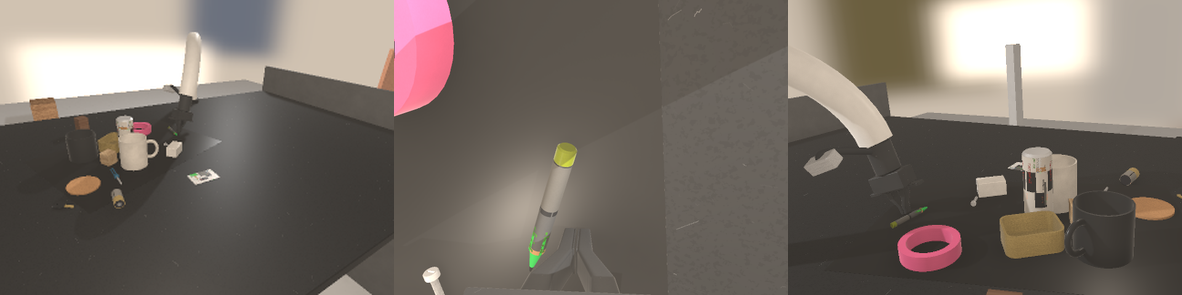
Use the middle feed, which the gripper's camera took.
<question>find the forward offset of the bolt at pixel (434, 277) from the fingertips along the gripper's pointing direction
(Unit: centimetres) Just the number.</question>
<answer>3.1</answer>
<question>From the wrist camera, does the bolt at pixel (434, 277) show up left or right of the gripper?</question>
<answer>left</answer>
